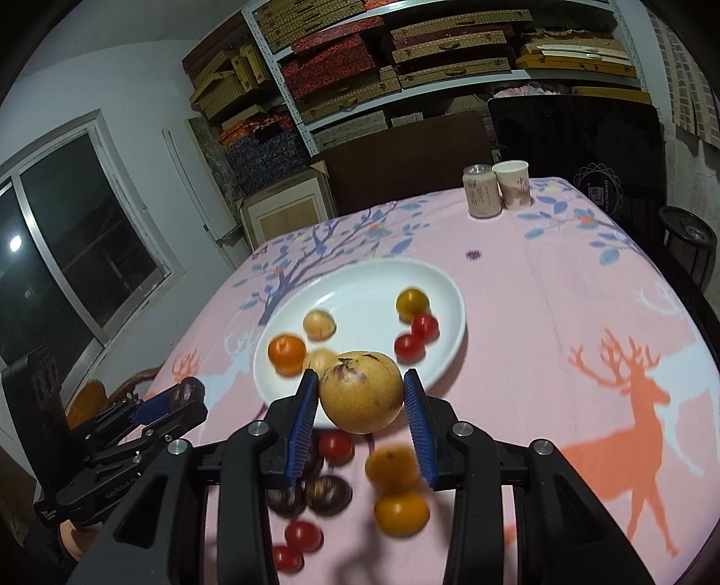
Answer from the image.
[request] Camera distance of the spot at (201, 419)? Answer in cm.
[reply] 16.5 cm.
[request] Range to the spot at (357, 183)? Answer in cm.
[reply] 132.5 cm.
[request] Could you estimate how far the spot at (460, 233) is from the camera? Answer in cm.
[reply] 45.1 cm.
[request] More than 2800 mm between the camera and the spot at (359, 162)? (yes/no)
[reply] No.
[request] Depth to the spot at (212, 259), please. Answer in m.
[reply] 1.477 m.
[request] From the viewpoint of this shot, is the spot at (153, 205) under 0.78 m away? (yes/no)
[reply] No.
